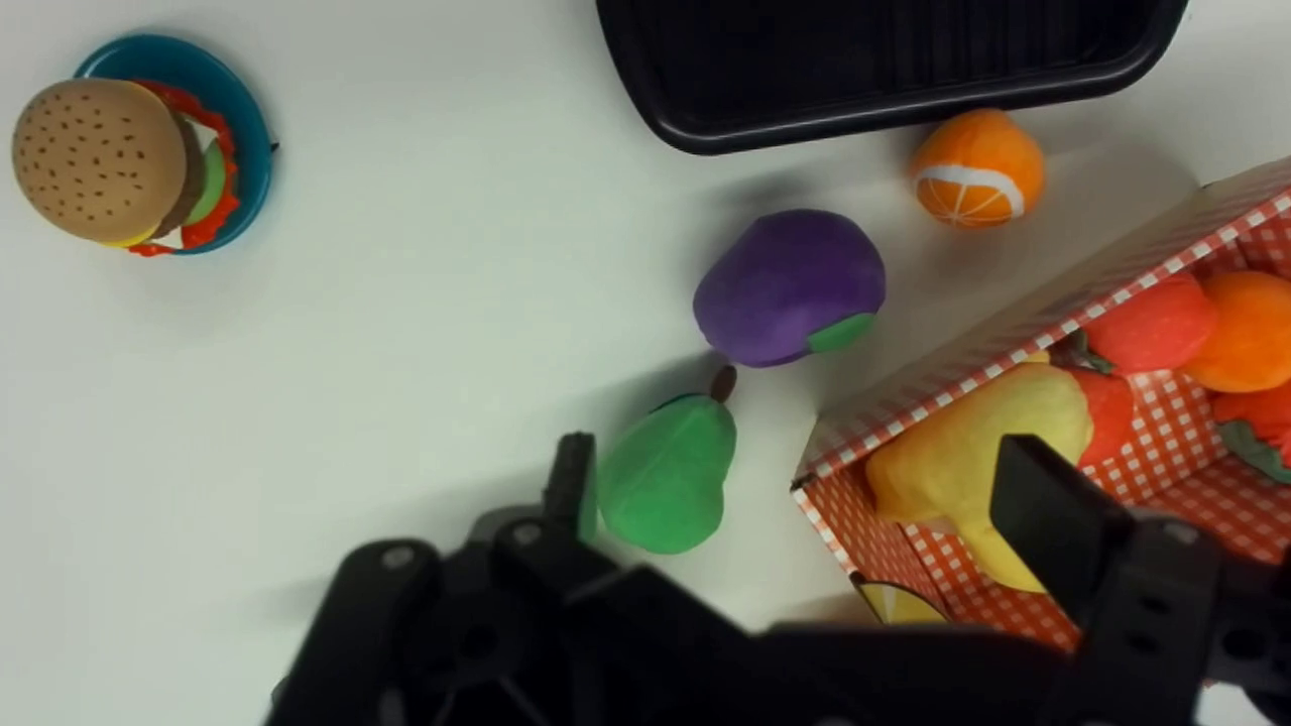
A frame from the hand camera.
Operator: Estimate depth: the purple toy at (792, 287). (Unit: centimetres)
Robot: 31 cm
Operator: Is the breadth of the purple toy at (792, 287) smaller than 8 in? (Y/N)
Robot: Y
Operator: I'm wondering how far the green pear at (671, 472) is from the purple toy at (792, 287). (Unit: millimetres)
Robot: 99 mm
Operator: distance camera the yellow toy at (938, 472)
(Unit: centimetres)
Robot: 31 cm
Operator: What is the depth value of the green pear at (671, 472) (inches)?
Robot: 13 in
